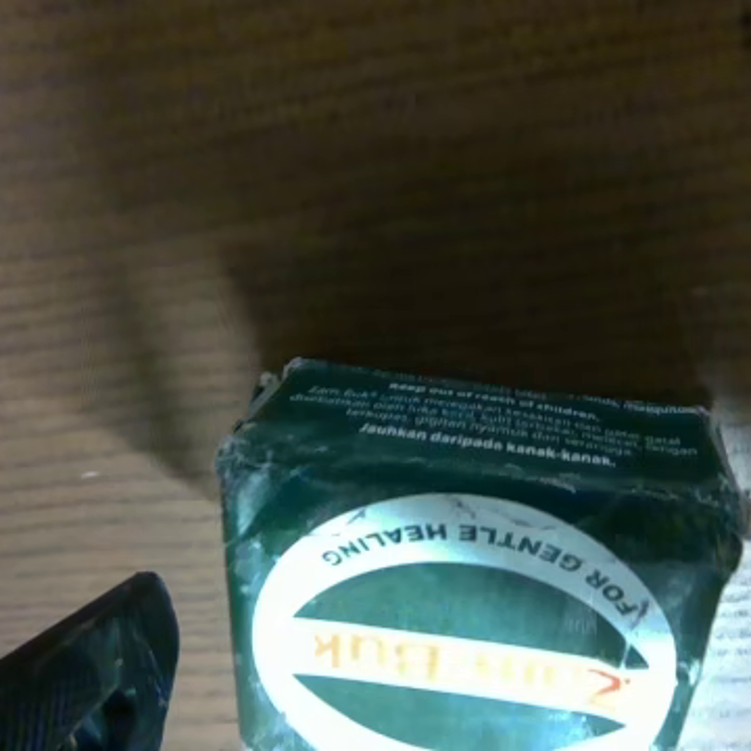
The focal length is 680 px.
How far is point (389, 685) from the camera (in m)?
0.09
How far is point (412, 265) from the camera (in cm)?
9.4
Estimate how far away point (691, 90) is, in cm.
8.2
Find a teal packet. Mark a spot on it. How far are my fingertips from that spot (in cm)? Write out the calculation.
Where the fingertips would meet: at (474, 621), depth ≈ 9.5 cm
Teal packet: at (485, 530), depth ≈ 8.0 cm
Forward = object depth - fingertip depth = 8.0 - 9.5 = -1.5 cm
Right of the fingertips ≈ 0.1 cm
Down from the fingertips ≈ -1.6 cm
Total distance = √(forward² + right² + down²) = √((-1.5)² + 0.1² + (-1.6)²) = 2.2 cm
